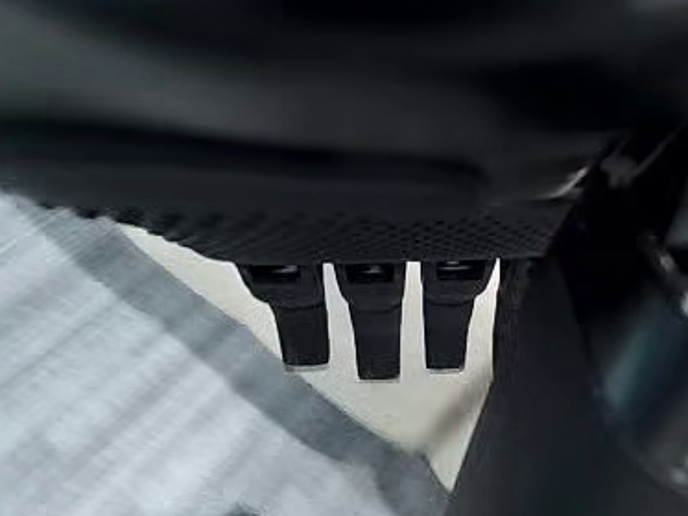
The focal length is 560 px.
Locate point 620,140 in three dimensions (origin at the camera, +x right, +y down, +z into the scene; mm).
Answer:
(31, -13, 61)

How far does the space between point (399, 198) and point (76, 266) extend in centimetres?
74.3

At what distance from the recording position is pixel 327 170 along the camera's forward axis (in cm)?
6.7

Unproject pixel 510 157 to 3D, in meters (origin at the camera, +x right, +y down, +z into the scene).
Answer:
(0.018, -0.011, 0.061)

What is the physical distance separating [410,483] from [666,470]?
663mm

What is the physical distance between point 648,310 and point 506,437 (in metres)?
0.028

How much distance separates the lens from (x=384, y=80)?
0.055m

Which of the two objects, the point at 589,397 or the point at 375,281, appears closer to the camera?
the point at 589,397

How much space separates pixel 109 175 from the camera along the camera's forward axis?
71 mm

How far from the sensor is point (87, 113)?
2.51 inches

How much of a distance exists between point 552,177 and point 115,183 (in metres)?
0.052

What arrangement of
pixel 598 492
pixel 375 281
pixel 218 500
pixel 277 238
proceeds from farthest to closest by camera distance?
pixel 218 500, pixel 375 281, pixel 277 238, pixel 598 492

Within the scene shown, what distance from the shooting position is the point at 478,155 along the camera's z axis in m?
0.061

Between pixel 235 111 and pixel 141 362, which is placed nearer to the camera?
pixel 235 111

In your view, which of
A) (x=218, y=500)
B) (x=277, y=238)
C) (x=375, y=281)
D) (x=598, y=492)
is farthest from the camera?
(x=218, y=500)

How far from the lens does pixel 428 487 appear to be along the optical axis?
66.2 centimetres

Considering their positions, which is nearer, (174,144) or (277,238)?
(174,144)

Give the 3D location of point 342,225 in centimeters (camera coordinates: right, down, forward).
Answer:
(0.0, -0.5, 8.7)

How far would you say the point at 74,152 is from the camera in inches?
2.69

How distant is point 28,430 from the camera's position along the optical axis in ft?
2.097

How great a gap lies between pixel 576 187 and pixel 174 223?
0.055 meters

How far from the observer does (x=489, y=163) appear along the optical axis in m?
0.062

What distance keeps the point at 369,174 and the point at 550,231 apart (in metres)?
0.033
